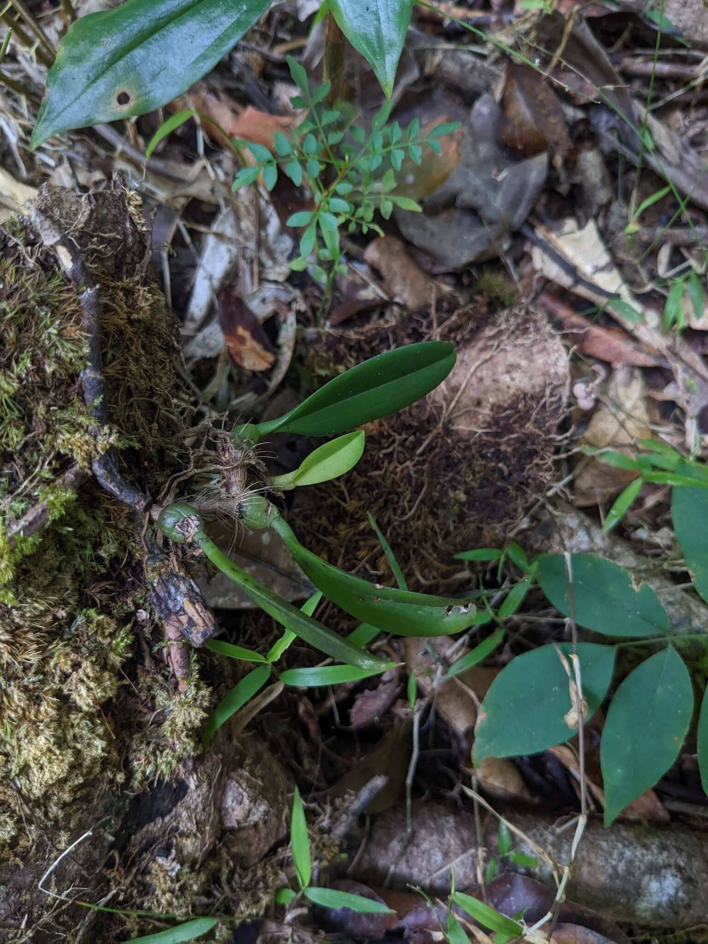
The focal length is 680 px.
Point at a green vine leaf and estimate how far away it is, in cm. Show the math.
Location: (645, 729)
Edges: (607, 825), (673, 650)
Span in pixels = √((673 - 607)² + (825 - 650)²) = 187 px
Actual span ≈ 8.0 cm
Depth = focal length · actual span / span in pixels = 680 · 8.0 / 187 = 29.1 cm
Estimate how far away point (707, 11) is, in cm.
43.2
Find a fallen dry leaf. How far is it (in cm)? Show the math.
Location: (614, 434)
Edges: (589, 504), (636, 368)
Span in pixels = √((636 - 589)² + (504 - 368)²) = 144 px
Actual span ≈ 8.4 cm
Depth = focal length · actual span / span in pixels = 680 · 8.4 / 144 = 39.7 cm
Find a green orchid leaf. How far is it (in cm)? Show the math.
Location: (379, 597)
Edges: (271, 525), (460, 631)
Span in pixels = √((460 - 271)² + (631 - 525)²) = 217 px
Actual span ≈ 7.7 cm
Depth = focal length · actual span / span in pixels = 680 · 7.7 / 217 = 24.1 cm
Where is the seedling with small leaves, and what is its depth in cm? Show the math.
Location: (339, 170)
Edges: (290, 264), (388, 102)
Span in pixels = √((388 - 290)² + (264 - 102)²) = 189 px
Actual span ≈ 8.8 cm
Depth = focal length · actual span / span in pixels = 680 · 8.8 / 189 = 31.7 cm
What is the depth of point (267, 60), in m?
0.393
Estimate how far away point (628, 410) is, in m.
0.402
